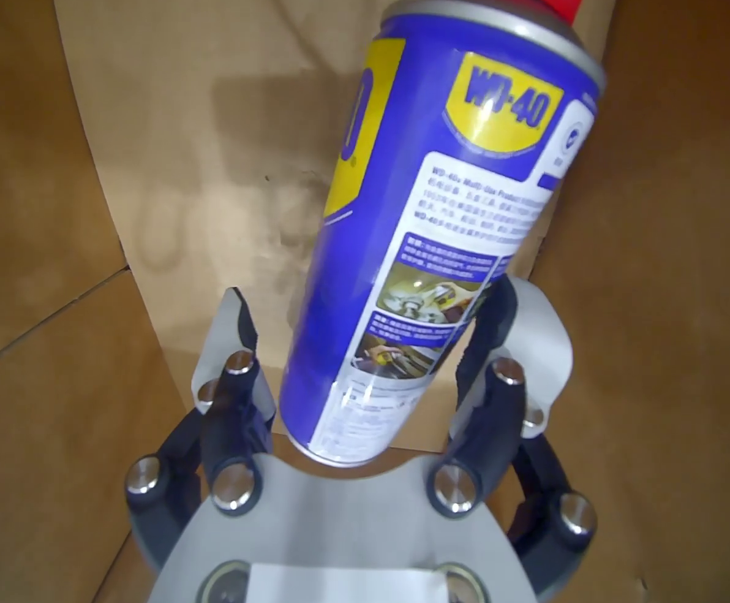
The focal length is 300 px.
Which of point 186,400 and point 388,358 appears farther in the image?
point 186,400

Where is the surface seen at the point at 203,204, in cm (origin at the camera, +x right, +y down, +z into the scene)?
(-8.0, -4.7, 13.6)

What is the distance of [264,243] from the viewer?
0.147m

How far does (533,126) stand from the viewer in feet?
0.204

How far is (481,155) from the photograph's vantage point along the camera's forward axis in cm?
6.5

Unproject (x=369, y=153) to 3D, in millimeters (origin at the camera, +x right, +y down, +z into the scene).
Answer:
(1, -37, 71)

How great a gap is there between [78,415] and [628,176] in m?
0.256

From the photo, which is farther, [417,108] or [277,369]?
[277,369]

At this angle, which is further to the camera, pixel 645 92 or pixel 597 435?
pixel 597 435

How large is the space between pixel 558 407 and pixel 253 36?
19.5 centimetres

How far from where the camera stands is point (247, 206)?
13.6 cm

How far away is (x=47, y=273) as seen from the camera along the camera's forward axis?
0.373ft

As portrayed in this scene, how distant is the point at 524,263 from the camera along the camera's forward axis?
0.146 meters

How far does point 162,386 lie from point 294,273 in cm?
13.5

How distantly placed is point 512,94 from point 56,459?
222 mm

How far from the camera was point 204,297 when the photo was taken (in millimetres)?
168

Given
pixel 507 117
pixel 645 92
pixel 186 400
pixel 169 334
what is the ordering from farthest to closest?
pixel 186 400 > pixel 169 334 > pixel 645 92 > pixel 507 117

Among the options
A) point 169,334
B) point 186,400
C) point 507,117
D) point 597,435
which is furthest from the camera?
point 186,400

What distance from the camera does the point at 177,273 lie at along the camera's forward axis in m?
0.159

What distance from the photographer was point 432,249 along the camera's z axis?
0.076m

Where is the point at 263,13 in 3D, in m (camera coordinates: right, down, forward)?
(-0.038, -0.106, 0.095)

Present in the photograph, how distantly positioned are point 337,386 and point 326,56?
12.3cm

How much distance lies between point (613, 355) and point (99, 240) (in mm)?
229
